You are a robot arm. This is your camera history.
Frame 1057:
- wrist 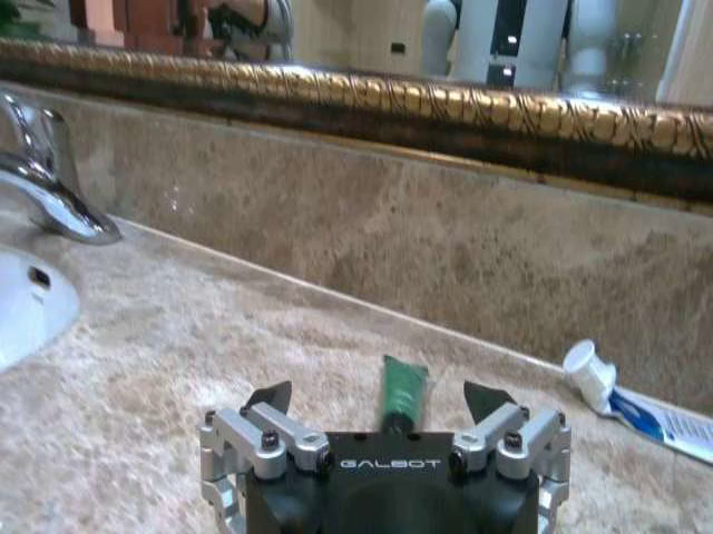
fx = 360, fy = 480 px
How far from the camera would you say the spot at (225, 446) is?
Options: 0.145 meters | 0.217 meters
0.145 meters
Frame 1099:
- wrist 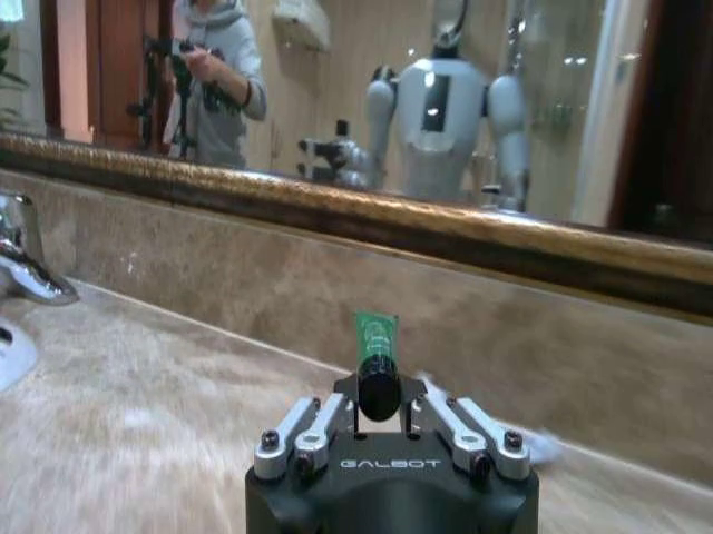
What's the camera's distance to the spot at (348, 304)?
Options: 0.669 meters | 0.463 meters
0.463 meters
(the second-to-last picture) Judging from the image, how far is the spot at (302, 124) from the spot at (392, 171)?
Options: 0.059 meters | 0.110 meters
0.110 meters
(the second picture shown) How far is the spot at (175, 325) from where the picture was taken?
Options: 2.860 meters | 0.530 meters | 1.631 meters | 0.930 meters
0.530 meters
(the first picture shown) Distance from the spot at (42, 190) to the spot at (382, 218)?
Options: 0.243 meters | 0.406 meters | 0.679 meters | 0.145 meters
0.406 meters
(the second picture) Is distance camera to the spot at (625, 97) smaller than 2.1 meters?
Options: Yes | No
Yes
